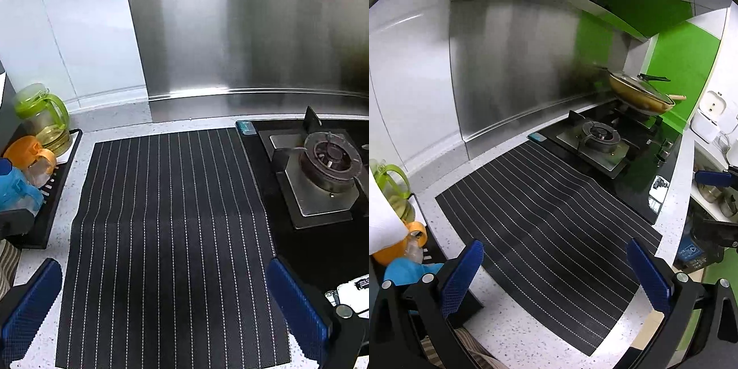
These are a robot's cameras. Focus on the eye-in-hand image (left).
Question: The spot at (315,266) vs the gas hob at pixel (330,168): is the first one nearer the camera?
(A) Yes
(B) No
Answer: A

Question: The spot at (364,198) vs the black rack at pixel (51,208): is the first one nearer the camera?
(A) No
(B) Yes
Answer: B

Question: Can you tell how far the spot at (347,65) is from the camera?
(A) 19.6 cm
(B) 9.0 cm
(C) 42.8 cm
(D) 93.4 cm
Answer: C

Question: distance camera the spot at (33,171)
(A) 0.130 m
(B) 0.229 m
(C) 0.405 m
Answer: C

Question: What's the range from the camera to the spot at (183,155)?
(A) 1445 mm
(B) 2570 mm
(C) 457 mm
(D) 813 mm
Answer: C

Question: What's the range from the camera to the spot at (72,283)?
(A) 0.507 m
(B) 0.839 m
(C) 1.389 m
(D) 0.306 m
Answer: D

